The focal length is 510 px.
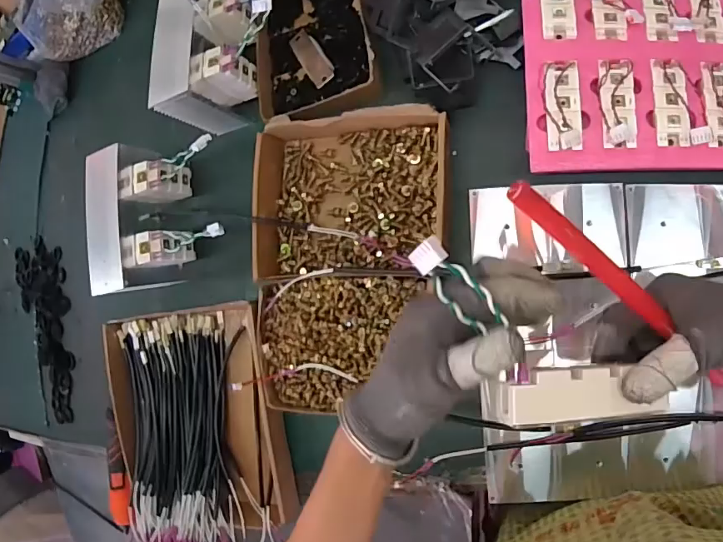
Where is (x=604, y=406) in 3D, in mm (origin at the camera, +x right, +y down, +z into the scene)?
(123, 70, 236)

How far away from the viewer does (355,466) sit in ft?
0.978

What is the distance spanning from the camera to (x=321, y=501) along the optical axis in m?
0.300

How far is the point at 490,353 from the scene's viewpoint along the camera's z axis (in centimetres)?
24.1

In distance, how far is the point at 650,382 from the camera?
22.4 cm

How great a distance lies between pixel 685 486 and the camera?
1.337 feet

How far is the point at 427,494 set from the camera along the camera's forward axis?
0.567 m

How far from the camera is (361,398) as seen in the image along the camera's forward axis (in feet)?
0.970

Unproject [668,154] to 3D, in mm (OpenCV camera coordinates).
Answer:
(287, -123, 423)

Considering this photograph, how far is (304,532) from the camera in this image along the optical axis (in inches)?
11.95

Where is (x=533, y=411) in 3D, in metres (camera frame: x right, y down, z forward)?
(0.083, 0.070, 0.236)

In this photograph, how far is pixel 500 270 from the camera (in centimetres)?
28.6
